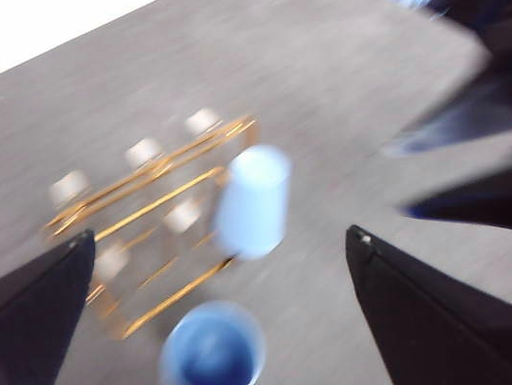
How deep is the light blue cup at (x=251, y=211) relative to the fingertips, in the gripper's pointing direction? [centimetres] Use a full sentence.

For the fingertips to be even with the light blue cup at (x=251, y=211), the arm must advance 30.1 cm.

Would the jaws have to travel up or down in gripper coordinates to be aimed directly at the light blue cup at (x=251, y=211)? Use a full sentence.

In the tool frame, the vertical direction toward the light blue cup at (x=251, y=211) is down.

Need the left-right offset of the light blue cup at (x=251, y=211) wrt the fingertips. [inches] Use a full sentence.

Laterally, the light blue cup at (x=251, y=211) lies away from the gripper tips by 1.3 in to the right.

